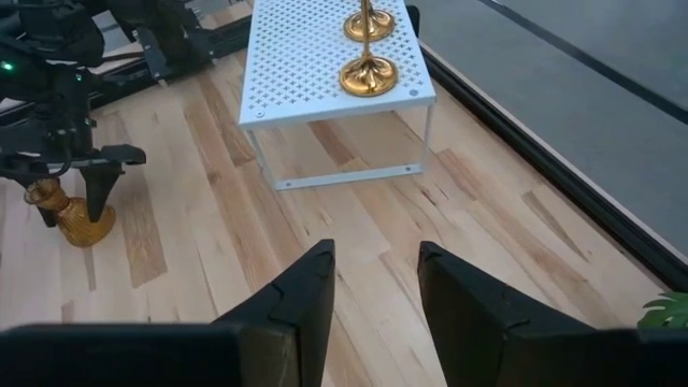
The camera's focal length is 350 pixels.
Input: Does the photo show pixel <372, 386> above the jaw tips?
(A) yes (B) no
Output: B
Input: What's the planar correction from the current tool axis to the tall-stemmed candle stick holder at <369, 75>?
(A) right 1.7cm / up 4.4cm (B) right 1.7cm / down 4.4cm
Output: A
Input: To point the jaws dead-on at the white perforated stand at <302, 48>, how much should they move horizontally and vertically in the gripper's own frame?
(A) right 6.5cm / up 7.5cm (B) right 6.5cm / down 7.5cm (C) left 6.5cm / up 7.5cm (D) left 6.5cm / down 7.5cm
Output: C
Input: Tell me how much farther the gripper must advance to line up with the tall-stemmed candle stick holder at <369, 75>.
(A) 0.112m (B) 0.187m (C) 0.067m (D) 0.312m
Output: D
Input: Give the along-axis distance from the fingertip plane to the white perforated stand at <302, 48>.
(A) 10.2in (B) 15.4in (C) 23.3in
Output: B
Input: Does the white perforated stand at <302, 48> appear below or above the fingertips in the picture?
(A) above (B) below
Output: A
